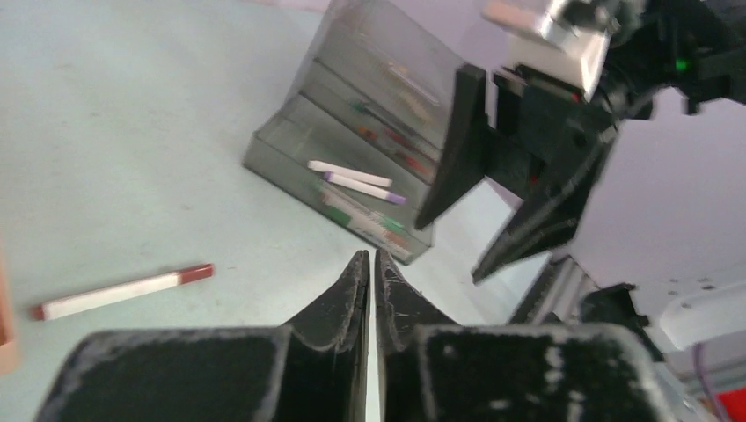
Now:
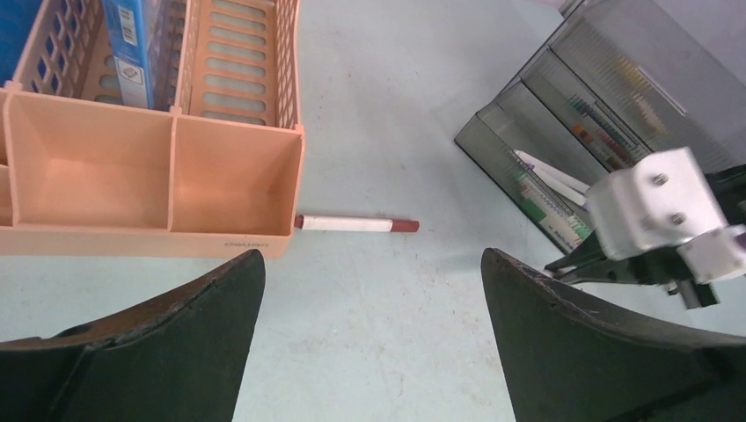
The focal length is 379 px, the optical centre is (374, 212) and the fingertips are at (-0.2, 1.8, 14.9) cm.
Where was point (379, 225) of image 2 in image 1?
[162, 283]
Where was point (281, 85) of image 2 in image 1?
out of view
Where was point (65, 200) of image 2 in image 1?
out of view
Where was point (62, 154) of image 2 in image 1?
out of view
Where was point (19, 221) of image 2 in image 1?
out of view
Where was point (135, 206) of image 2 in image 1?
out of view
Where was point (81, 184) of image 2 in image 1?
out of view
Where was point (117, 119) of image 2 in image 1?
out of view
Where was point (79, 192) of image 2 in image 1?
out of view
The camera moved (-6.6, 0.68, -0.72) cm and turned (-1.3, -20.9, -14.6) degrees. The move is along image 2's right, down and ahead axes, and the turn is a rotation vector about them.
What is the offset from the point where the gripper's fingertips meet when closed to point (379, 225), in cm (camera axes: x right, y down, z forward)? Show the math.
Same point in image 1: (162, 283)
Lens distortion: small
Corrected for the turn = (162, 283) rotated by (1.3, 20.9, 14.6) degrees = (309, 234)
Shift in x = 309 - 379 = -70 px
Pixels from centre = 309 - 374 = -65 px
Depth = (focal length × move right - pixels from centre × move ahead) / shift = (379 × (-6.6) - (-65) × (-0.72)) / (-70) = (-2501.4 - 46.8) / (-70) = -2548.2 / (-70) = 36.4 cm
Right of the camera = (x - centre x) × depth / focal length = (379 - 374) × 36.4 / 379 = 0.5 cm
Down from the camera = (y - centre y) × depth / focal length = (225 - 212) × 36.4 / 379 = 1.2 cm
From the fingertips = (right, down, depth) - fingertips = (0.5, 1.2, 36.4) - (-0.2, 1.8, 14.9) = (0.7, -0.6, 21.5) cm
Between the fingers? no
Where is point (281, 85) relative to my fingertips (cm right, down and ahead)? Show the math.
Same point in image 1: out of view, so can't triangulate
Estimated depth ≈ 34.9 cm
Right of the camera = (x - centre x) × depth / focal length = (281 - 374) × 34.9 / 379 = -8.6 cm
Down from the camera = (y - centre y) × depth / focal length = (85 - 212) × 34.9 / 379 = -11.7 cm
From the fingertips = (right, down, depth) - fingertips = (-8.6, -11.7, 34.9) - (-0.2, 1.8, 14.9) = (-8.4, -13.5, 20.0) cm
Between the fingers? no
